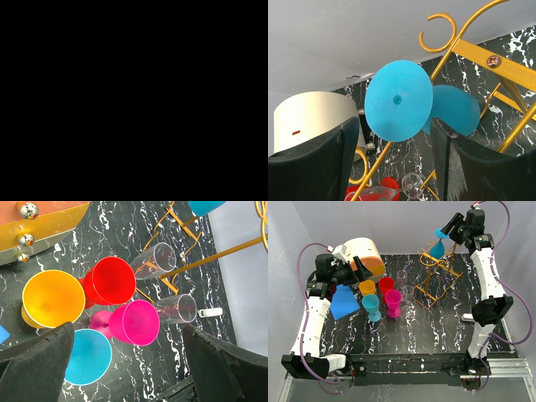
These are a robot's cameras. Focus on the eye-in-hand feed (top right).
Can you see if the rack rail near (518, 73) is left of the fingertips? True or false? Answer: false
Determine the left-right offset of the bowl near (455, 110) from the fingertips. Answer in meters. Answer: right: 0.071m
